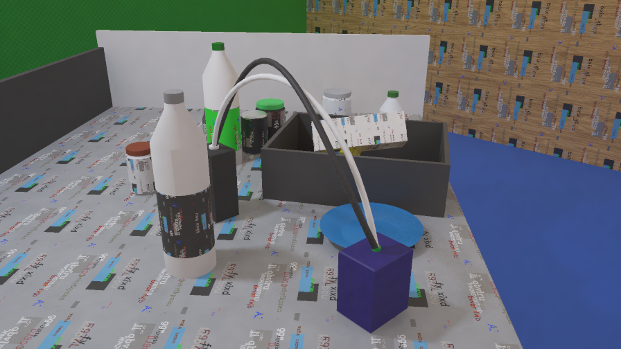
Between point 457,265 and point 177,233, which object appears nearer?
point 177,233

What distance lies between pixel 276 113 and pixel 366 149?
13.79 inches

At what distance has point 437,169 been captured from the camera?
101.1 centimetres

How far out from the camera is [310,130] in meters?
1.351

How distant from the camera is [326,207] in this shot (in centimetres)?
109.1

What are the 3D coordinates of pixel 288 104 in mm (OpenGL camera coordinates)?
(-78, 249, -1784)

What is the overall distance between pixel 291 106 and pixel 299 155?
747mm

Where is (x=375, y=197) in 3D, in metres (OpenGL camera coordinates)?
(0.140, -0.048, -1.065)

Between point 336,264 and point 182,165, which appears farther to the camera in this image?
point 336,264

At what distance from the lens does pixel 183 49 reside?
1735 millimetres

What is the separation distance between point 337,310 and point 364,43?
1133 millimetres

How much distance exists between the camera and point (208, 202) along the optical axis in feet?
2.706

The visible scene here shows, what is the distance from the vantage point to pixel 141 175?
111.9cm

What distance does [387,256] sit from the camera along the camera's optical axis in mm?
709

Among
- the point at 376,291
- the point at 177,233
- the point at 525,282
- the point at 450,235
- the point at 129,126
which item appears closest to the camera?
the point at 376,291

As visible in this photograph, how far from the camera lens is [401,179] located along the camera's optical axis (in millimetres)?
1037

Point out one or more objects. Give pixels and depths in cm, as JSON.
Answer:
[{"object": "jar", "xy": [140, 168], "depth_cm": 111.2}, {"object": "plate", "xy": [385, 220], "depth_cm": 102.6}, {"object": "box", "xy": [366, 132], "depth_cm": 111.7}, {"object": "can", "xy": [254, 131], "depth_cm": 135.3}]

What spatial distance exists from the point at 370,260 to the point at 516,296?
1.888 metres
